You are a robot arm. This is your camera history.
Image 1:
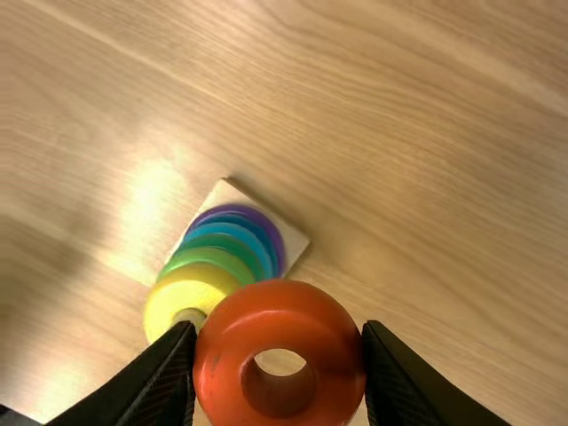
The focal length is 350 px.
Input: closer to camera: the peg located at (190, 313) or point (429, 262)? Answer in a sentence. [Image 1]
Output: Between point (429, 262) and the peg located at (190, 313), the nearer to the camera turns out to be the peg located at (190, 313).
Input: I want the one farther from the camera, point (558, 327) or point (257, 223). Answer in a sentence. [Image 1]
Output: Between point (257, 223) and point (558, 327), the one that lies farther from the camera is point (558, 327).
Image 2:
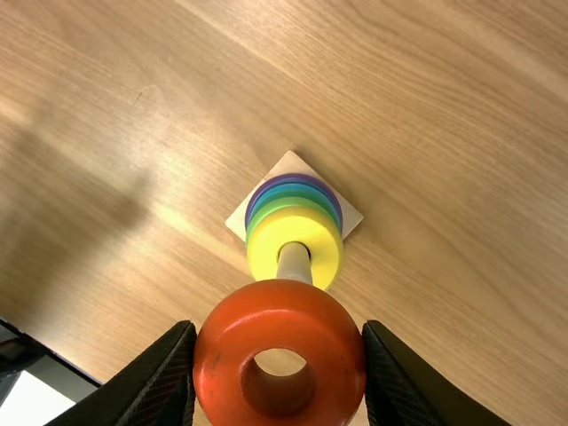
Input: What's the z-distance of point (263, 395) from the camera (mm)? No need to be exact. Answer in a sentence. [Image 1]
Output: The z-distance from the camera to point (263, 395) is 85 mm.
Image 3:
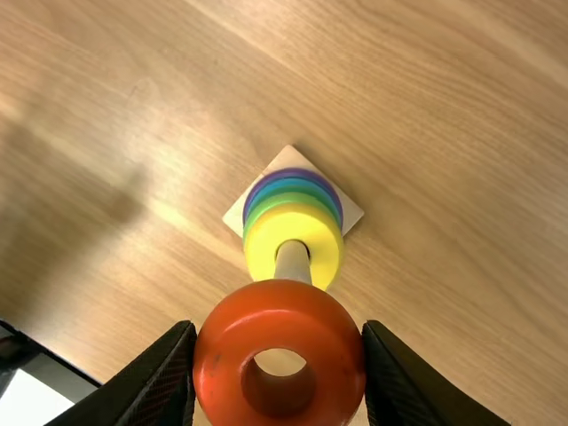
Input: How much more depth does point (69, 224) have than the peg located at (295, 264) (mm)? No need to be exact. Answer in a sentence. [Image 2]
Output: Depth-wise, point (69, 224) exceeds the peg located at (295, 264) by 178 mm.
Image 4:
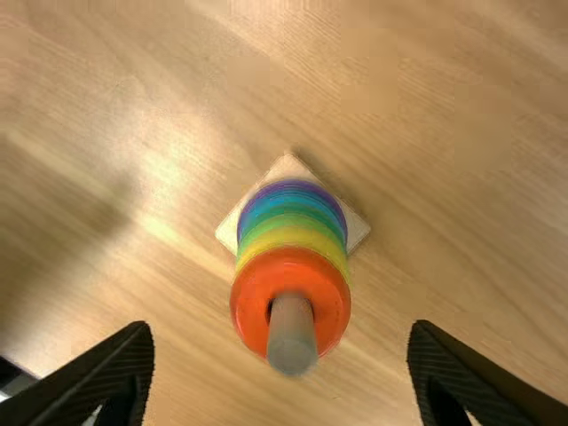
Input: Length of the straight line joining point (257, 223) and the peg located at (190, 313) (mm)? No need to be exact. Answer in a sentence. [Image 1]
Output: A string stretched from point (257, 223) to the peg located at (190, 313) would measure 100 mm.
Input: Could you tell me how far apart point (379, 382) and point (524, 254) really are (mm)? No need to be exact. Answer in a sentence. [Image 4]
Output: The 3D distance between point (379, 382) and point (524, 254) comes to 158 mm.
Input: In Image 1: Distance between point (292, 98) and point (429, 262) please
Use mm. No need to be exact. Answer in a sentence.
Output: Point (292, 98) and point (429, 262) sit about 173 mm from each other.
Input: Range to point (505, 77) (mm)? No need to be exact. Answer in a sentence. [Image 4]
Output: By my estimate, point (505, 77) is 251 mm from the camera.
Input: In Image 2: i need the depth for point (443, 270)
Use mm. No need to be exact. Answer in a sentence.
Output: The depth of point (443, 270) is 307 mm.
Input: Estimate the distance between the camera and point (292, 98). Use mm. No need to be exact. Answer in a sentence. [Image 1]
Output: The depth of point (292, 98) is 268 mm.
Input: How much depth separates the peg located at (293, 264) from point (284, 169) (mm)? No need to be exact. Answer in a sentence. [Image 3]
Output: Measured from the camera, point (284, 169) sits behind the peg located at (293, 264) by 126 mm.
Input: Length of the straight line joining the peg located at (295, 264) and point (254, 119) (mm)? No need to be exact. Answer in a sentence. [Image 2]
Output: The real-world distance between the peg located at (295, 264) and point (254, 119) is approximately 191 mm.
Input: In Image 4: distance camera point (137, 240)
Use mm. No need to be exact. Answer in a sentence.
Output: From where the picture was taken, point (137, 240) is about 282 mm away.
